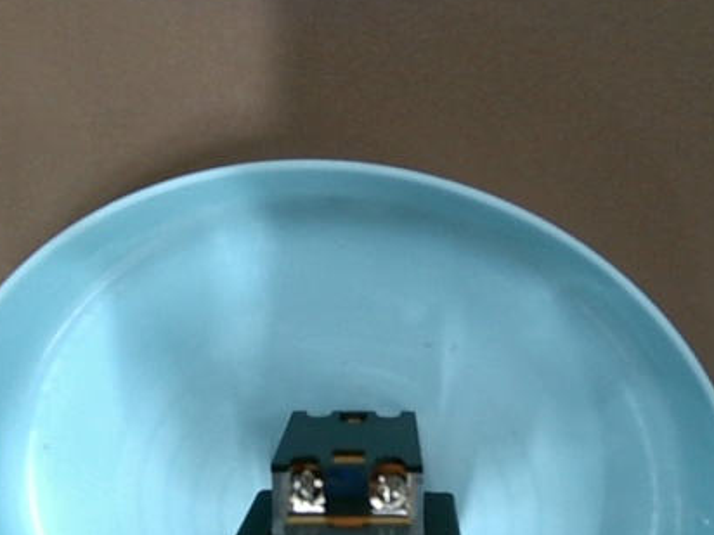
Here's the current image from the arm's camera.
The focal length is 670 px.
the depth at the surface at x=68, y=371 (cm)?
about 16 cm
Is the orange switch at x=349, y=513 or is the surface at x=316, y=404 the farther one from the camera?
the surface at x=316, y=404
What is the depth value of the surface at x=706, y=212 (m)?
about 0.14 m
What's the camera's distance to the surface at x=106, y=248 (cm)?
about 14 cm
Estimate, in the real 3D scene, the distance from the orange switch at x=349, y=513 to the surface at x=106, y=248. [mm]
about 74 mm
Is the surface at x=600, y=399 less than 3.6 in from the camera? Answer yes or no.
no
